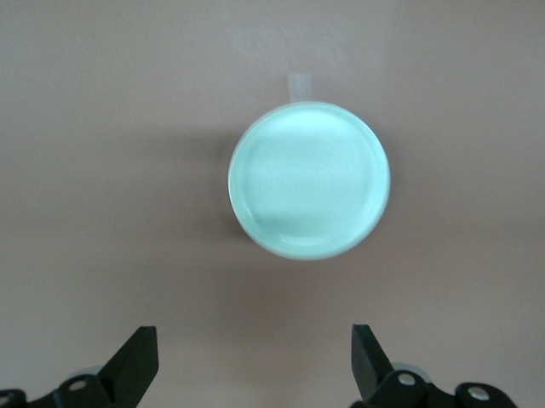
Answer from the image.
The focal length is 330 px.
camera-to-plate distance:
0.396 meters
width across the plate:
0.190 meters
